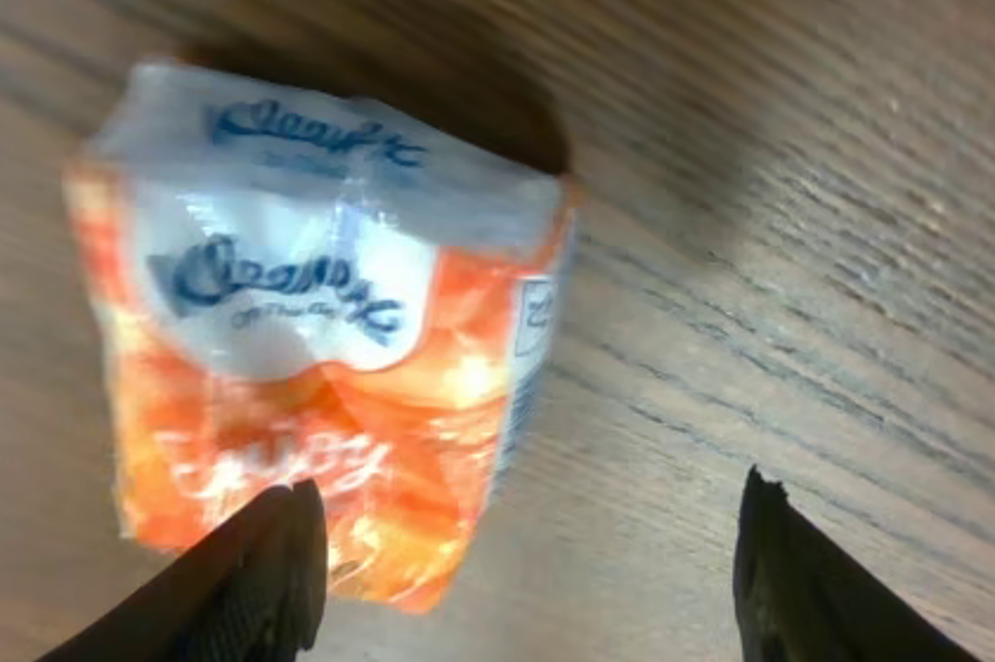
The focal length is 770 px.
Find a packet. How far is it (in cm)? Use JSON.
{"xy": [322, 251], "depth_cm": 8.2}
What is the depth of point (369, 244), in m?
0.08
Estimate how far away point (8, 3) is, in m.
0.09
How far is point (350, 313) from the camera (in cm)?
8.6
